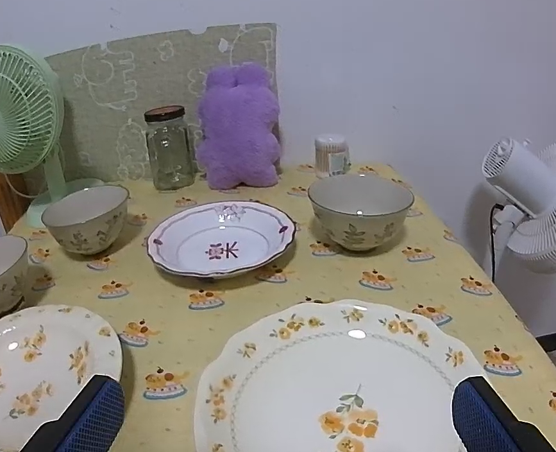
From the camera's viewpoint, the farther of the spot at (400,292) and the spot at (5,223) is the spot at (5,223).
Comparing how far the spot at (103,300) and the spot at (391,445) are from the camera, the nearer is the spot at (391,445).
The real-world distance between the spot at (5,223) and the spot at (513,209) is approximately 1.066m.
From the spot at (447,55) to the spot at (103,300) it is 0.740m.
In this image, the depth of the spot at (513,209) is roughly 0.672m.
